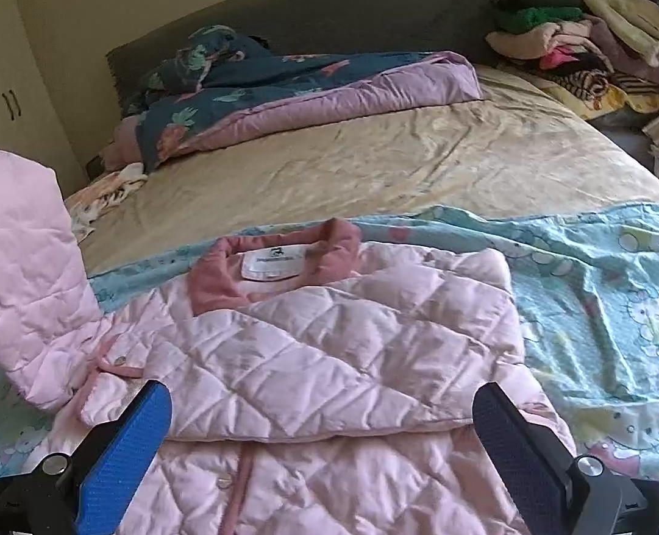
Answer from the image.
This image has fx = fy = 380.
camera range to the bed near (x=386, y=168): 74.5 cm
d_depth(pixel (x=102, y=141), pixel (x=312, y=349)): 186.1 cm
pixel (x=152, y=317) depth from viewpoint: 46.2 cm
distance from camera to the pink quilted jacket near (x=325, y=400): 28.6 cm
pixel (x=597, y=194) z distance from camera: 51.0 cm
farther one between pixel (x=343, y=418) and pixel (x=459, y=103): pixel (x=459, y=103)
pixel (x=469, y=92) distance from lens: 101.3 cm
